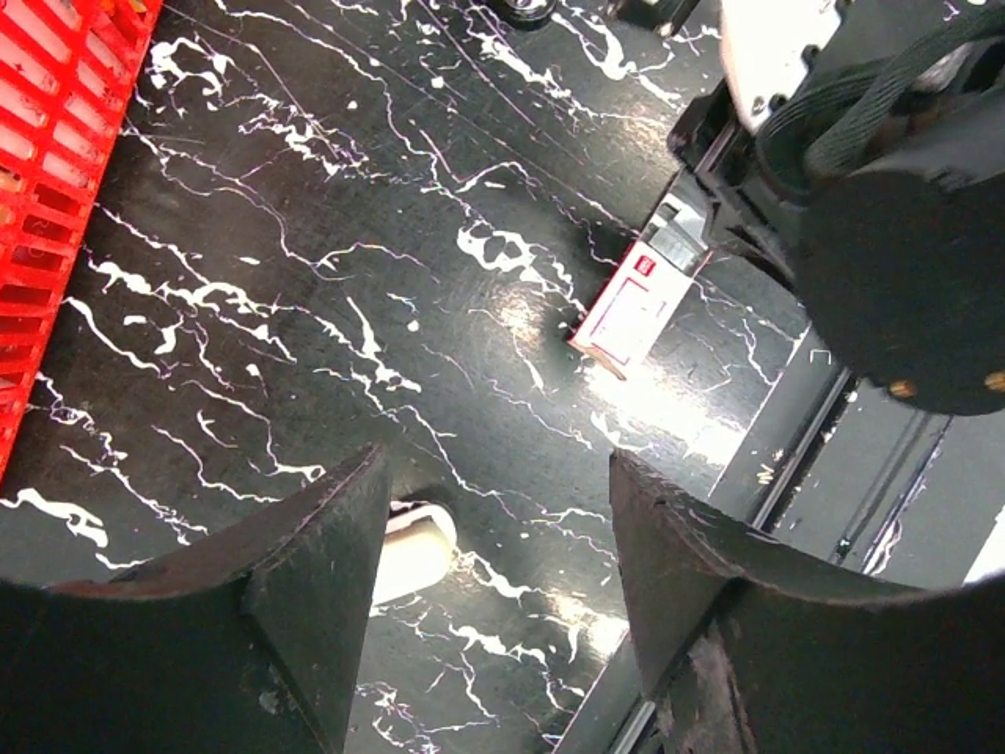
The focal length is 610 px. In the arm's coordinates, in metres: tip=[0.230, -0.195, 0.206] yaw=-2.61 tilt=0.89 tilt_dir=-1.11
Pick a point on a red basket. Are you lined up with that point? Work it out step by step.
Red basket: at (71, 54)
Going straight down, the gripper lands at: (472, 425)
Gap right in the image: about -0.176 m
Gap up in the image: about 0.162 m
Image right, in the arm's axes = (cos(yaw), sin(yaw)) = (cos(-2.61), sin(-2.61)) = (-0.862, -0.507)
Image up, in the arm's axes = (-sin(yaw), cos(yaw)) = (0.507, -0.862)
Move = gap right * image right + gap up * image up = -0.176 * (-0.862, -0.507) + 0.162 * (0.507, -0.862) = (0.234, -0.050) m
Target = tip + move = (0.230, -0.195) + (0.234, -0.050) = (0.464, -0.245) m
Distance to move = sqrt(0.234^2 + (-0.050)^2) = 0.239 m
Lined up (within 0.02 m)? 0.239 >= 0.02, so no
